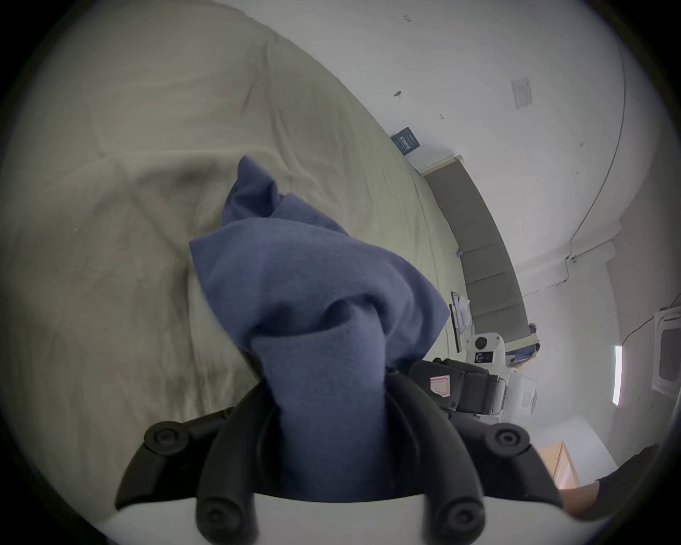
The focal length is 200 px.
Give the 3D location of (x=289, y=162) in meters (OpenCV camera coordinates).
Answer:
(-0.046, -0.100, 0.162)

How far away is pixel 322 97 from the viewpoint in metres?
0.30

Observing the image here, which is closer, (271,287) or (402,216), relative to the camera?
(271,287)

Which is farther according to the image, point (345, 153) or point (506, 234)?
point (506, 234)

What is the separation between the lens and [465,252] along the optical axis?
921mm

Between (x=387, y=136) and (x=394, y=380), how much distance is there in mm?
1055

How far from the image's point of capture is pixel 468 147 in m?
1.04

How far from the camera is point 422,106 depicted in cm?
79.7

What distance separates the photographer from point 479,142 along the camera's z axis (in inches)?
38.39

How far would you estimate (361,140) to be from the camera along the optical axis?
37.3cm

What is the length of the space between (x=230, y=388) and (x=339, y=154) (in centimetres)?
28.9

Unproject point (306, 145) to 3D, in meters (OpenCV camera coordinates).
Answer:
(-0.038, -0.143, 0.195)

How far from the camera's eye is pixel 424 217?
2.081ft

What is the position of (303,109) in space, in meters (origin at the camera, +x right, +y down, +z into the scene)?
(-0.052, -0.231, 0.221)

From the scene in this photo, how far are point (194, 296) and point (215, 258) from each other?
2.1 centimetres

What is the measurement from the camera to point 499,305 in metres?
0.75

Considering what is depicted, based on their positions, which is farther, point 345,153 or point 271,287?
point 345,153

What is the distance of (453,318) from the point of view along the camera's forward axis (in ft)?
1.91

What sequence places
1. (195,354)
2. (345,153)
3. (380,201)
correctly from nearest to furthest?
(195,354)
(345,153)
(380,201)

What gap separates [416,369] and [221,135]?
0.770 ft

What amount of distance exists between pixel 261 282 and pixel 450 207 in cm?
122.7

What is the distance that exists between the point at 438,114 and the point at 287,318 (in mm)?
1336

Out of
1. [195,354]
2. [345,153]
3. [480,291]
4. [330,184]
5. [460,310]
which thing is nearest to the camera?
[195,354]
